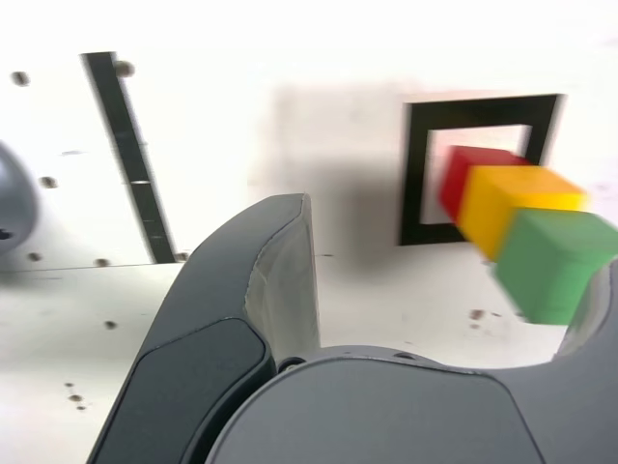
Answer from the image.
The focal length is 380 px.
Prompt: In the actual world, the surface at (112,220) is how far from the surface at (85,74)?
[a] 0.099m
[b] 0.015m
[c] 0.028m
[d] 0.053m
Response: a

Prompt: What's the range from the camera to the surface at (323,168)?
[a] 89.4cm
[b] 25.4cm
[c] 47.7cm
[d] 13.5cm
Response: b

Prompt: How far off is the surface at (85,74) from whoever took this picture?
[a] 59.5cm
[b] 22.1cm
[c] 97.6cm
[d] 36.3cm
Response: b

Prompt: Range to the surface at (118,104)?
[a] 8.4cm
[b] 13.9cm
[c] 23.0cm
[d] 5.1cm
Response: c

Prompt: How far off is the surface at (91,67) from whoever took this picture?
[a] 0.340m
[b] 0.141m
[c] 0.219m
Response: c

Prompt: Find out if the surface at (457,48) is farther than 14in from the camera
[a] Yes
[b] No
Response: b

